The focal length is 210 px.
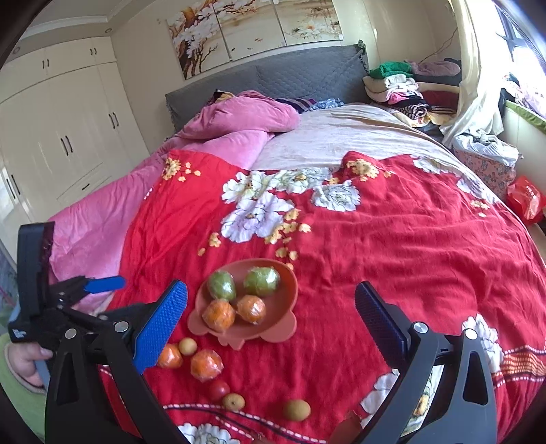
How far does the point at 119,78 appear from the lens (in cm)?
172.4

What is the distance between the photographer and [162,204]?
0.44 metres

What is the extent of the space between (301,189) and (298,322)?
323mm

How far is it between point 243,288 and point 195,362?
0.13 meters

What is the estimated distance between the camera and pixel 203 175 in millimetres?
523

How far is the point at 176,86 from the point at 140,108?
0.66 meters

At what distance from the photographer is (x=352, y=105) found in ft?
4.62

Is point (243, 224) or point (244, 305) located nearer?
point (244, 305)

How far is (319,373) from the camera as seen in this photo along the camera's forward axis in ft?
0.58

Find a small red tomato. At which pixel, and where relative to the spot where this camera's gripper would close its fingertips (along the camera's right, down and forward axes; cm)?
[218,389], offset (-6.0, 15.3, 5.1)

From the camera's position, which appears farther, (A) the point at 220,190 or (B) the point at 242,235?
(A) the point at 220,190

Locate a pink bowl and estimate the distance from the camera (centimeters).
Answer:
(288, 283), 27.6 centimeters

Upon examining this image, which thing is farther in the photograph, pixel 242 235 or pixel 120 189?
pixel 120 189

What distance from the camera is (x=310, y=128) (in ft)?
3.38

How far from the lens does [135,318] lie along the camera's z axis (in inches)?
2.78

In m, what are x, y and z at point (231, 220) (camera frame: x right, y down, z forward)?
(-0.083, -0.009, 0.449)

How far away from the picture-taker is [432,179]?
1.239 feet

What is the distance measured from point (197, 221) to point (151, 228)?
11.8 centimetres

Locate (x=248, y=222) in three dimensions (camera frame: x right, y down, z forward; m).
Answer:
(-0.045, -0.005, 0.423)
